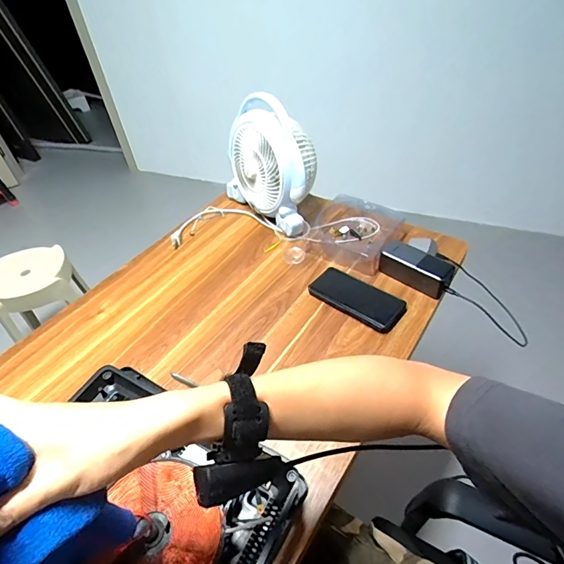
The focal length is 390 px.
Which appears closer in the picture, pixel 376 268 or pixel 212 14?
pixel 376 268

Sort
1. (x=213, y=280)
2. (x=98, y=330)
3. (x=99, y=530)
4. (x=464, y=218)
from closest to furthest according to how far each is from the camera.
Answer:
(x=99, y=530)
(x=98, y=330)
(x=213, y=280)
(x=464, y=218)

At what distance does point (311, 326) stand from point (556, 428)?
42.6cm

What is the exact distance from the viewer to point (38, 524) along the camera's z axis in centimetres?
25.2

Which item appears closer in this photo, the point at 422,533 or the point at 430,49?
the point at 422,533

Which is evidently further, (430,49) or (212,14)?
(212,14)

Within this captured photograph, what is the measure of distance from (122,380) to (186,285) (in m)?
0.247

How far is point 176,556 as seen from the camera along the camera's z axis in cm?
41.2

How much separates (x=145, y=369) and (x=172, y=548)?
285 millimetres

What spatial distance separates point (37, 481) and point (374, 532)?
535mm

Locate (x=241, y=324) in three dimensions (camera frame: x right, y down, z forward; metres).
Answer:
(-0.072, 0.076, 0.691)

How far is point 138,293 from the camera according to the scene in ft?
2.534

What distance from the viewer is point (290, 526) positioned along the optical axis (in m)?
0.469

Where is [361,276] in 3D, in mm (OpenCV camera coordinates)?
(157, -11, 765)

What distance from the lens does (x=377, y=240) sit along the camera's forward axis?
2.725ft

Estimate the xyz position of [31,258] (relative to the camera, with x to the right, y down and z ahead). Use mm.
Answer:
(-875, -81, 1358)

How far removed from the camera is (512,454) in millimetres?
287

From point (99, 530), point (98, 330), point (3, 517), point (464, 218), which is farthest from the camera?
point (464, 218)

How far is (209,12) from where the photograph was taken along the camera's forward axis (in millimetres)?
1766

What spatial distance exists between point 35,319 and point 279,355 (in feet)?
4.289

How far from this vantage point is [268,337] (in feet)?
2.192

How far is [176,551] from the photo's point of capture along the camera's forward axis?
0.414 meters

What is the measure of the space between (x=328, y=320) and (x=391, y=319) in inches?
4.23
